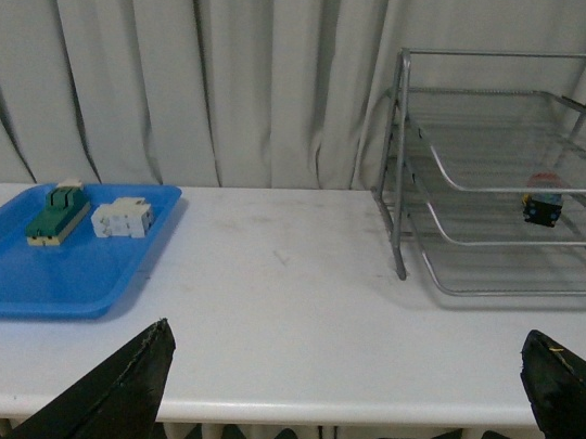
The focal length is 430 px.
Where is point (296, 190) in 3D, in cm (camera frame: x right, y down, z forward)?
(0.7, -5.3, 78.9)

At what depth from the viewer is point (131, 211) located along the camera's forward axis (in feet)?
2.063

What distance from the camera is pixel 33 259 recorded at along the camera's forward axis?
0.587m

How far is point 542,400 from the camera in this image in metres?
0.088

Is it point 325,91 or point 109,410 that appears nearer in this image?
point 109,410

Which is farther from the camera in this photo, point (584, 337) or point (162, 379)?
point (584, 337)

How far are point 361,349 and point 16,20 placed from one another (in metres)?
0.650

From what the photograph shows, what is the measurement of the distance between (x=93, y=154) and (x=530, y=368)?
2.485ft

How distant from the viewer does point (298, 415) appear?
37.8 cm

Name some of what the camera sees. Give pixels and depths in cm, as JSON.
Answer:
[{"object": "white terminal block", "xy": [124, 216], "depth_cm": 62.2}, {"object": "shallow blue plastic tray", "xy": [20, 278], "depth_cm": 55.1}]

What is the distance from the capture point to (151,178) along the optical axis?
2.470 ft

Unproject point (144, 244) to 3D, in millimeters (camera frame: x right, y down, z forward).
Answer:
(-199, 34, 586)

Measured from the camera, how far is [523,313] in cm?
49.3

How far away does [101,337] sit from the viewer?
1.508 feet

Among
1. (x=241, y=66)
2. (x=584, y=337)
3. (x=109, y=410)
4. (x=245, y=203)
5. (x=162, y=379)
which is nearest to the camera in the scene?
(x=109, y=410)

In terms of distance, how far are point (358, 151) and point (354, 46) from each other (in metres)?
0.165

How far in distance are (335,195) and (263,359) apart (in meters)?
0.402

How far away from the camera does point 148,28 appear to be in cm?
61.9
